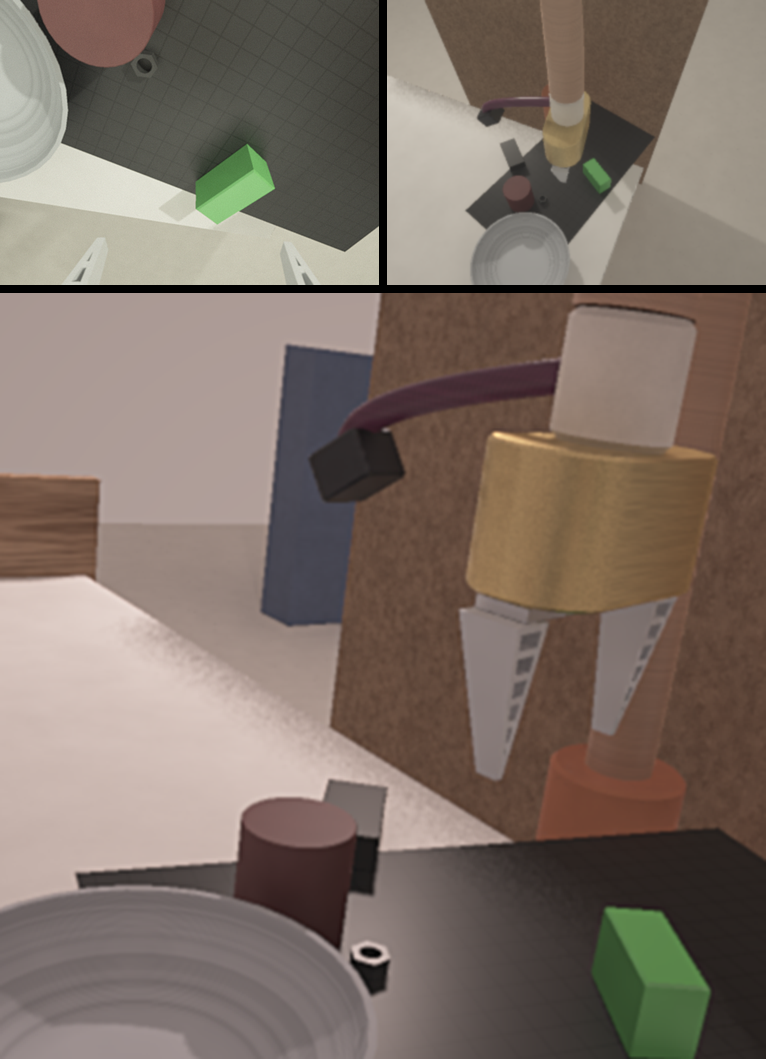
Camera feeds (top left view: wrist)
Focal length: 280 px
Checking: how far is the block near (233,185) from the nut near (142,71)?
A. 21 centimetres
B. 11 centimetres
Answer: B
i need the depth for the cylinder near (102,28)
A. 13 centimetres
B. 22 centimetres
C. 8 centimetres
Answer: A
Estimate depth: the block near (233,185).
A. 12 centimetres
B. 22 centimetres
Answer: B
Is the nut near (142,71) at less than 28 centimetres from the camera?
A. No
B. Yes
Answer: B
